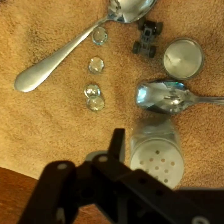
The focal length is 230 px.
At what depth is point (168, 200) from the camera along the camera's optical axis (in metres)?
0.077

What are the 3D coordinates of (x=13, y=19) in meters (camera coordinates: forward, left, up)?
(0.269, 0.107, 0.102)

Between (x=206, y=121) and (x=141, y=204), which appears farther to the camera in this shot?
(x=206, y=121)

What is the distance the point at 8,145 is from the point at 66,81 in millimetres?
106

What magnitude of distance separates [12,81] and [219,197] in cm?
25.8

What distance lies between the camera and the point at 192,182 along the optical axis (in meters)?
0.262

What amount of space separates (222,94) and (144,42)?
0.105 meters

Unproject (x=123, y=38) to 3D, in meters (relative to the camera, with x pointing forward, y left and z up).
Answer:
(0.250, -0.013, 0.081)

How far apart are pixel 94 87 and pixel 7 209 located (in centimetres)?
19.6

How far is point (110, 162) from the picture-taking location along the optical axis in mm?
113

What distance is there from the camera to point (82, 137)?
0.277m

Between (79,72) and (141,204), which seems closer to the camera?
(141,204)

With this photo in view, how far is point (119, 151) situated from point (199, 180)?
0.576 feet

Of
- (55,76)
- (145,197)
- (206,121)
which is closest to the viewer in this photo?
(145,197)

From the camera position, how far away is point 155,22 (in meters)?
0.244

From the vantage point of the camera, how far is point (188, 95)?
0.793 feet

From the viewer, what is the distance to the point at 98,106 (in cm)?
26.6

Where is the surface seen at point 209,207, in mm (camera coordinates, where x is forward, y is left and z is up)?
(81, -36, -36)

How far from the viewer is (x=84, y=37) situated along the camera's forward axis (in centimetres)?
25.5

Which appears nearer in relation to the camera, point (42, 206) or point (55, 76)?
point (42, 206)

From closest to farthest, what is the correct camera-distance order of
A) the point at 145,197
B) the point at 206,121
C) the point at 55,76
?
the point at 145,197 → the point at 206,121 → the point at 55,76

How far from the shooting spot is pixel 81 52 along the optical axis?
26.2 cm

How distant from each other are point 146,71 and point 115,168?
0.544 ft
